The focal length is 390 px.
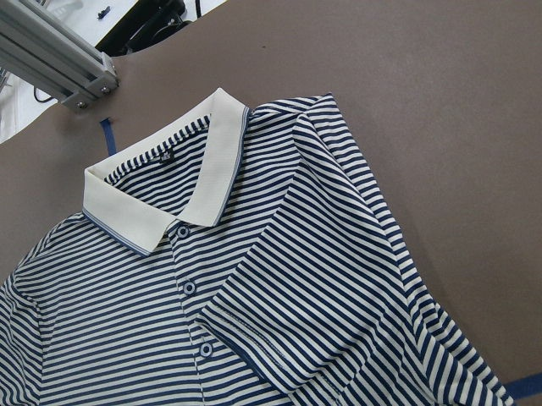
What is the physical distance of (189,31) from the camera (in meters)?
0.410

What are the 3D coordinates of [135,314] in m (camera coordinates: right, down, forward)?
(-0.117, 0.097, 0.336)

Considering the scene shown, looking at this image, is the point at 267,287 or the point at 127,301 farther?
the point at 127,301

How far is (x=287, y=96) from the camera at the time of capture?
346mm

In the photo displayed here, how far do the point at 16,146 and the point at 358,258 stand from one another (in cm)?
42.6

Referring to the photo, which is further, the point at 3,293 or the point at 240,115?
the point at 3,293

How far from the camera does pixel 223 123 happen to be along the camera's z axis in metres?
0.346

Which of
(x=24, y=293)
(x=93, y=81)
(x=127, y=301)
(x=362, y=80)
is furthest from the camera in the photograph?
(x=93, y=81)

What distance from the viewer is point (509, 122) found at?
0.271 metres

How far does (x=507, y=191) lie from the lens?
26.0 cm

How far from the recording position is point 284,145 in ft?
1.078

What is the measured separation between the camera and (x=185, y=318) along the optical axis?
0.316 m

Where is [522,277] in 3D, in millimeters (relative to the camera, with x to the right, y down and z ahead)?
(157, 48, 245)

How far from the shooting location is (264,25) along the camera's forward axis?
1.230ft

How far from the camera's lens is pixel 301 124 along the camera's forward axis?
0.288 meters

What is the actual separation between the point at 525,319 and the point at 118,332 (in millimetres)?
305

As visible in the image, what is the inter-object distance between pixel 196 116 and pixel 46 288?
0.225 metres

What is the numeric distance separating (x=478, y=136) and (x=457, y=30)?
0.298 ft

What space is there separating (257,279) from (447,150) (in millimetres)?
170

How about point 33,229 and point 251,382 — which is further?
point 33,229

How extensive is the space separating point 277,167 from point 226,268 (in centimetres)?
9.3

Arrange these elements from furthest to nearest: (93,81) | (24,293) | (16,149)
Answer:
(16,149) > (93,81) > (24,293)

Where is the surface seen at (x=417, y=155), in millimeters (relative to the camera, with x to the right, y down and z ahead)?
(108, -34, 289)
